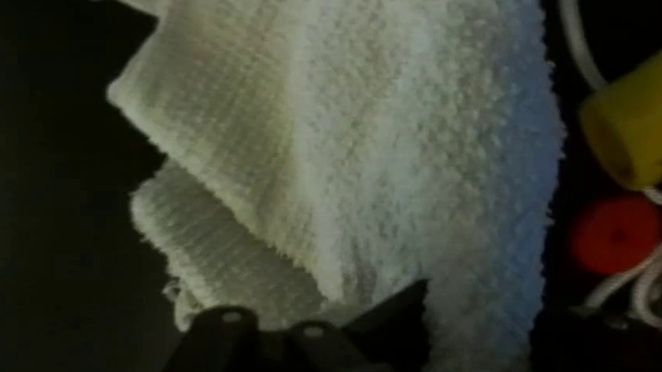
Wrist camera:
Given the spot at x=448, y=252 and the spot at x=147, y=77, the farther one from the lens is the spot at x=147, y=77.
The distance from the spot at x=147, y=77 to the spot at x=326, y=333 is 0.106 m.
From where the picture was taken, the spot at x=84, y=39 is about 0.197 m away.
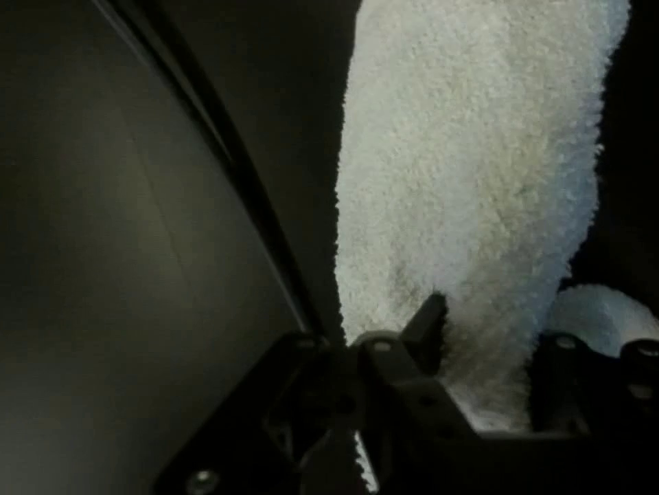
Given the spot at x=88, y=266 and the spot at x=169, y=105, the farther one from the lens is the spot at x=88, y=266.
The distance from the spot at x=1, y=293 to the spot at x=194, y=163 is 0.155 m.
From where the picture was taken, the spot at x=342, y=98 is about 0.244 m away.
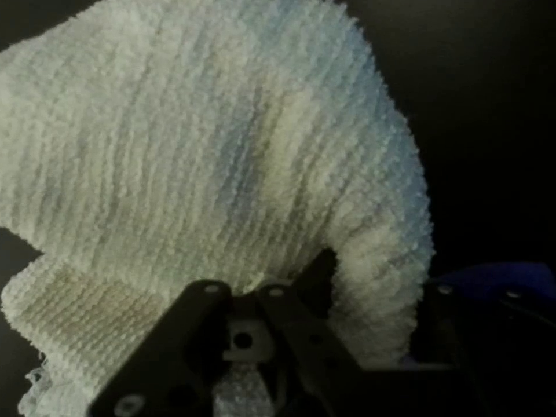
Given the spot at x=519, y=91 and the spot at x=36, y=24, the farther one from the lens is the spot at x=36, y=24.
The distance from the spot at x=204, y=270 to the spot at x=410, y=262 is 0.069 m.
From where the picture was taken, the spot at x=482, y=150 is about 0.142 m away.
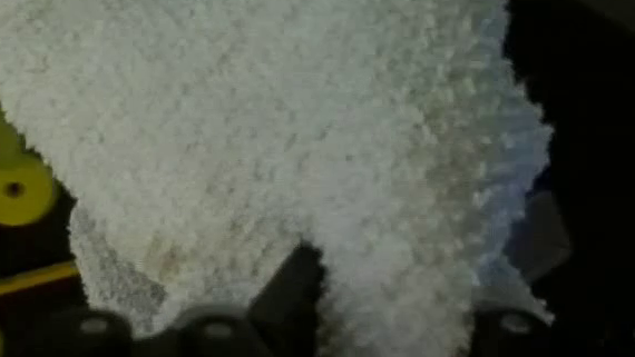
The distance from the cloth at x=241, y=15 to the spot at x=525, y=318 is 0.079 m.
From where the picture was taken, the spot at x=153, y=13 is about 0.167 m away.
